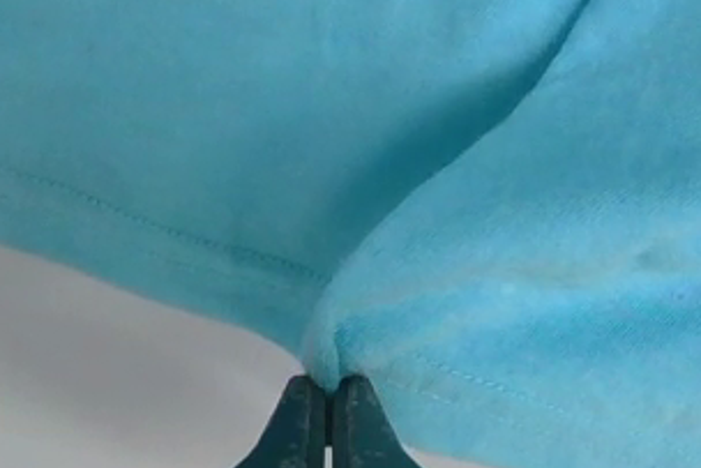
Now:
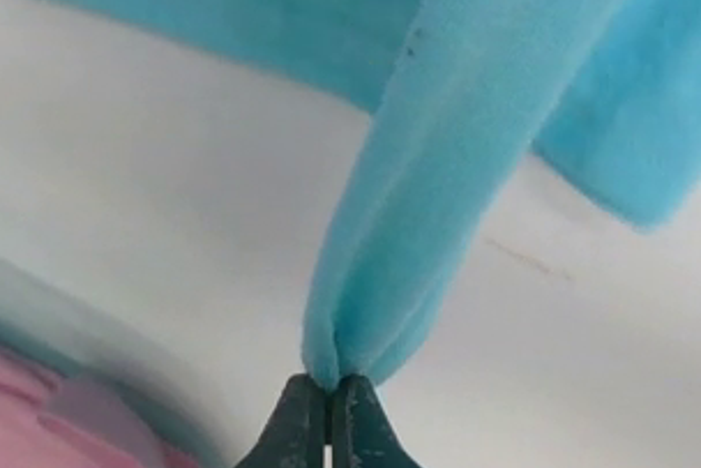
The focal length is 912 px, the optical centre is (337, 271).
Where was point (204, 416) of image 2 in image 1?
out of view
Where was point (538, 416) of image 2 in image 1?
out of view
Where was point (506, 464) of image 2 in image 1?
out of view
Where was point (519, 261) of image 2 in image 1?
out of view
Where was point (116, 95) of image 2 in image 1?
[20, 326]
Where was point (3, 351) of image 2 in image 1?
out of view
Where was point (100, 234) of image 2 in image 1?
out of view
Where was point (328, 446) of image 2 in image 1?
on the gripper
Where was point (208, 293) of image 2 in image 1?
out of view
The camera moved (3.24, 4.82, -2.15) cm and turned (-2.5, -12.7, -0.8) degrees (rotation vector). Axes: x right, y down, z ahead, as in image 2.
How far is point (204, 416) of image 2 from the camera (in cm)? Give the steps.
Same point in image 1: out of view, so can't triangulate
Depth by eye ≈ 30.4 cm
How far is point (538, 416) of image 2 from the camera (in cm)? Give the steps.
Same point in image 1: out of view, so can't triangulate
Depth by eye ≈ 25.7 cm
